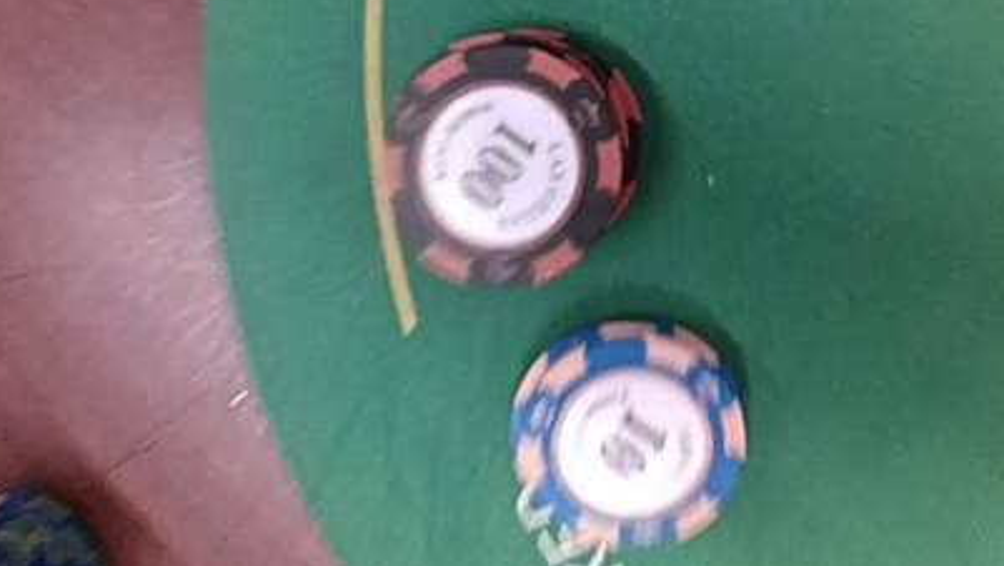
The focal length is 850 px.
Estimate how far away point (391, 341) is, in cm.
15.6
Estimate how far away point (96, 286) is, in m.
0.16
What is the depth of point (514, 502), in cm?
15.8
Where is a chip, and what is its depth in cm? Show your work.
Location: (629, 439)
Opposite edges: (512, 434), (744, 434)
Apparent span = 744 - 512 = 232 px
Real span ≈ 4.1 cm
Distance = focal length × real span / apparent span = 850 × 4.1 / 232 = 15.0 cm
